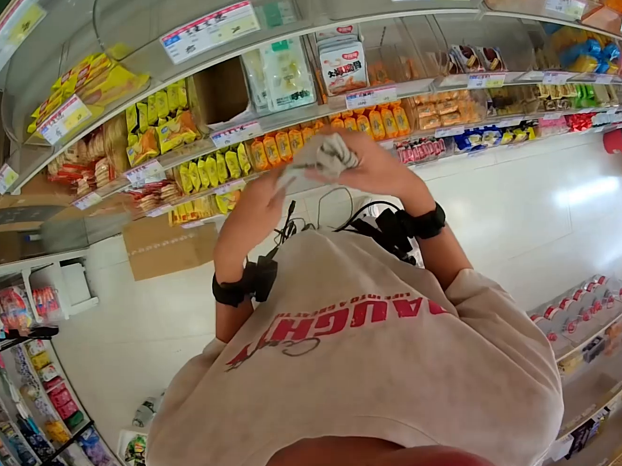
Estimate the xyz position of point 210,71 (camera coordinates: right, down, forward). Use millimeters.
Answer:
(-251, -394, 600)

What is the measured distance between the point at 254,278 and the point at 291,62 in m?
0.40

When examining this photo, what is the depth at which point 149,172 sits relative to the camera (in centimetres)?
57.1

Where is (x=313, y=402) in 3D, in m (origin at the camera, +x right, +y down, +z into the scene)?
(0.001, 0.138, 0.208)

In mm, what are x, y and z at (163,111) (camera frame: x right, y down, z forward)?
(-353, -285, 579)

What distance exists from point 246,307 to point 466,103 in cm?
85.7

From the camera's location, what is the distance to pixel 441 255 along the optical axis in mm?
382

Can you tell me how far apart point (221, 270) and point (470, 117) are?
0.84 m

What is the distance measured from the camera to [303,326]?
0.31 m

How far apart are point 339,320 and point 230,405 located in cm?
14.5

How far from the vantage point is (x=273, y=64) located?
1.577 feet

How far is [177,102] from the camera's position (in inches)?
22.98

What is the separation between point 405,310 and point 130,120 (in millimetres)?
728

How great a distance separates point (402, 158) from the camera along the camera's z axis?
3.536 feet

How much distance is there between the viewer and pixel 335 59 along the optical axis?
0.47 meters

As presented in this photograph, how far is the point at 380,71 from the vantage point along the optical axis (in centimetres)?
80.8

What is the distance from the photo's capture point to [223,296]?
1.231ft

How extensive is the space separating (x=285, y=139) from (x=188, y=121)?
0.33 m
